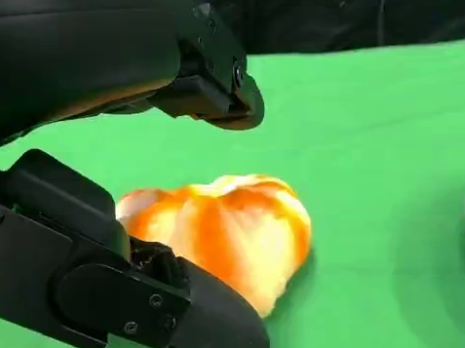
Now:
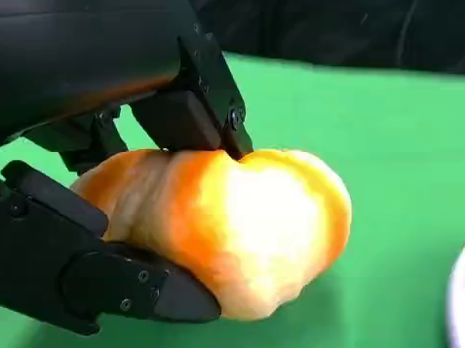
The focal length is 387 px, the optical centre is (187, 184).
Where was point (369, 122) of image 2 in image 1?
[368, 95]
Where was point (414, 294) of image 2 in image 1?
[438, 231]
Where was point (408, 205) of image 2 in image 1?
[418, 159]
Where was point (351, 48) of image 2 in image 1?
[333, 33]
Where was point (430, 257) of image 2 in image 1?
[446, 199]
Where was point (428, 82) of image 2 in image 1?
[413, 52]
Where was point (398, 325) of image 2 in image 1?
[429, 256]
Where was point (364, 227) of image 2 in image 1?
[382, 184]
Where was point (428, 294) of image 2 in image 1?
[450, 229]
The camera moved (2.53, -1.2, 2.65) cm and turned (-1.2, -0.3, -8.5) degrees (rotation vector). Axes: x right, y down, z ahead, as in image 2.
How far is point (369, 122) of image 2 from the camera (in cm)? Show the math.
Same point in image 1: (368, 95)
Lens distortion: small
Without the rotation = (368, 95) rotated by (1.2, 0.3, 8.5) degrees = (383, 114)
Shift in x = 383 - 369 = 14 px
Pixels from centre = 383 - 187 = 196 px
Depth = (focal length × move right - pixels from centre × move ahead) / shift = (387 × 2.53 - 196 × 2.65) / 14 = (979.11 - 519.4) / 14 = 459.71 / 14 = 32.8 cm
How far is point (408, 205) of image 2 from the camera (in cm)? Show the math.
Same point in image 1: (418, 159)
Lens distortion: small
Without the rotation = (418, 159) rotated by (1.2, 0.3, 8.5) degrees = (423, 186)
Shift in y = 186 - 205 = -19 px
Pixels from centre = 186 - 184 = 2 px
Depth = (focal length × move down - pixels from centre × move ahead) / shift = (387 × (-1.2) - 2 × 2.65) / (-19) = (-464.4 - 5.3) / (-19) = -469.7 / (-19) = 24.7 cm
